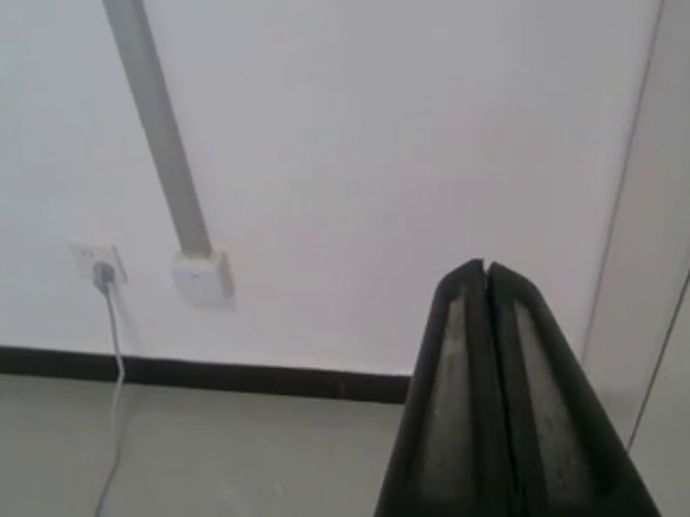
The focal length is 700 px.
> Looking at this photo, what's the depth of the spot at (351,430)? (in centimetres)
Looks like 115.3 cm.
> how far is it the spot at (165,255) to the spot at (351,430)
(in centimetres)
It comes to 40.5 cm.
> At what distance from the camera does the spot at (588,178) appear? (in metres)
Somewhere near 0.842 m.
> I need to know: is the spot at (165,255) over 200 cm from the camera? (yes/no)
No
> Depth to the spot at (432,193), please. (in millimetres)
Roughly 898 mm.
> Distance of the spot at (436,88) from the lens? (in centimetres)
The depth is 80.7 cm.
